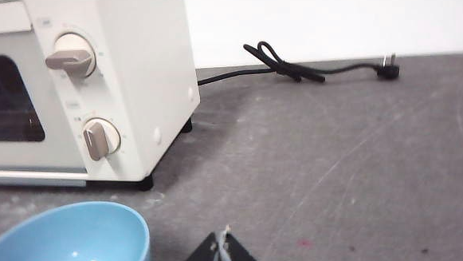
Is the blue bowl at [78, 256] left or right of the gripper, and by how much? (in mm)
116 left
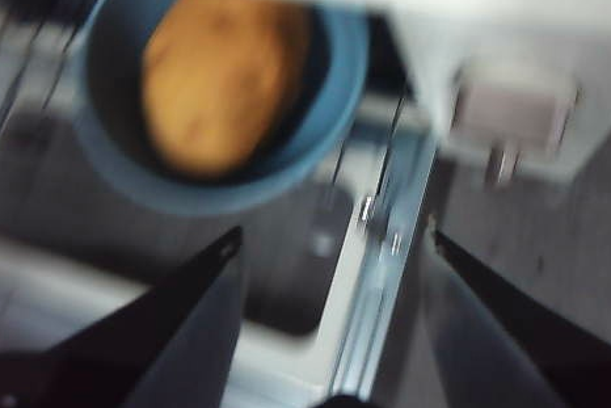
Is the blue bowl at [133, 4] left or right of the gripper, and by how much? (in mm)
87 left
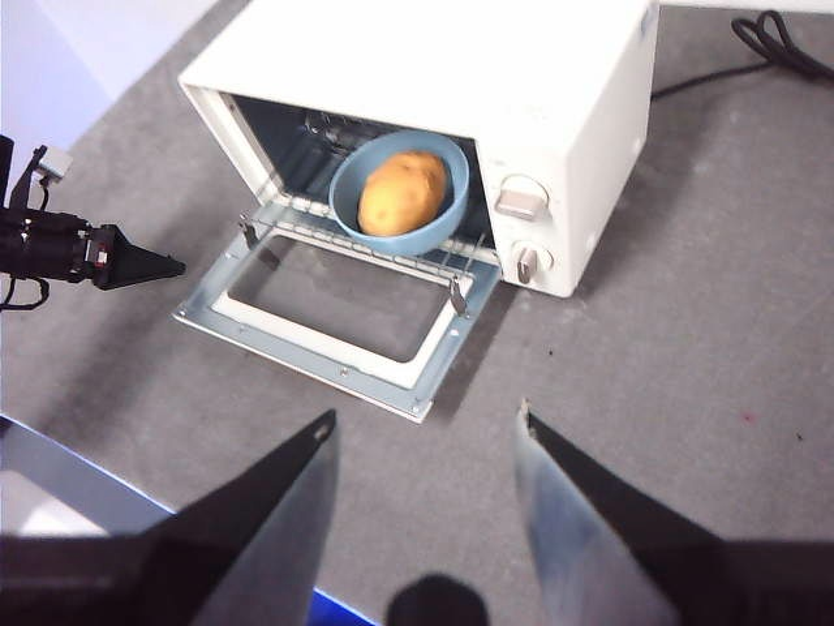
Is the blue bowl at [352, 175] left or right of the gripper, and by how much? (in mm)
65 left
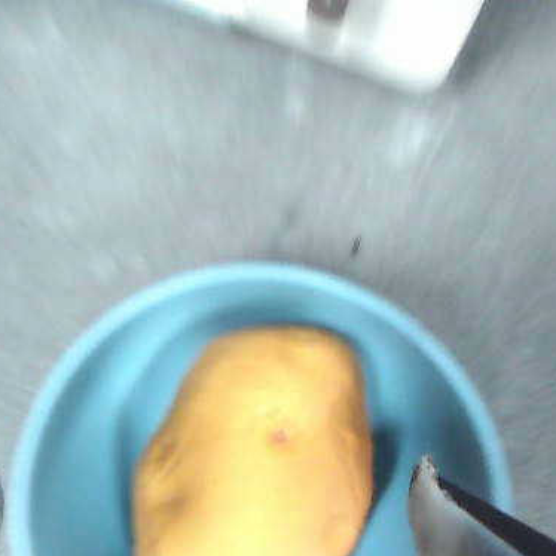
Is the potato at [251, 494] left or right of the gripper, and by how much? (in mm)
11 right
